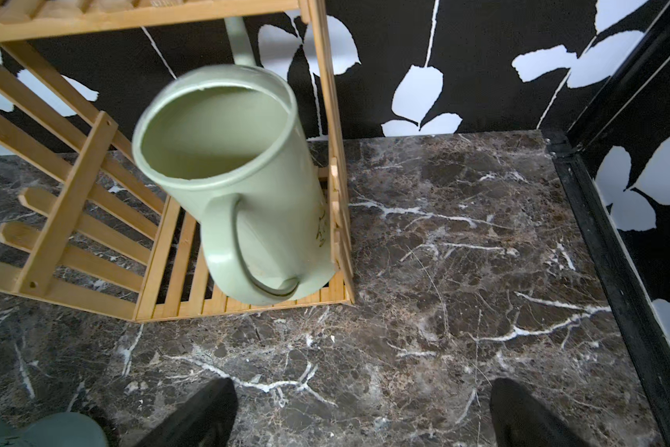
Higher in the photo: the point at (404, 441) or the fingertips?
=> the fingertips
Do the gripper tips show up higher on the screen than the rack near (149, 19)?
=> no
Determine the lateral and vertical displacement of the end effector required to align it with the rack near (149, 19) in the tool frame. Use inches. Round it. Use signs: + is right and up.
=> [-5, 5]
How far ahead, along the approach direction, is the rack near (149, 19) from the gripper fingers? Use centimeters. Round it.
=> 13
